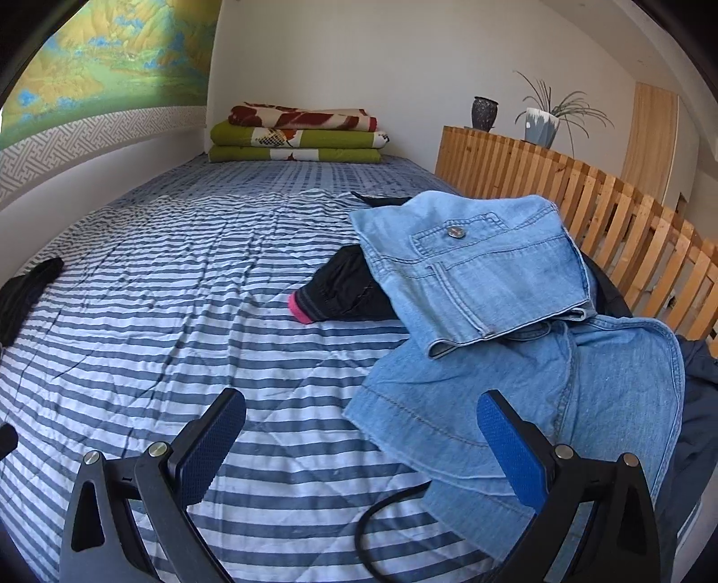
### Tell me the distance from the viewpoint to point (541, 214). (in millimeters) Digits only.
242

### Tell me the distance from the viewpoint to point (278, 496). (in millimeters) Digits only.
151

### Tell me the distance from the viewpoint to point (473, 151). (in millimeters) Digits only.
885

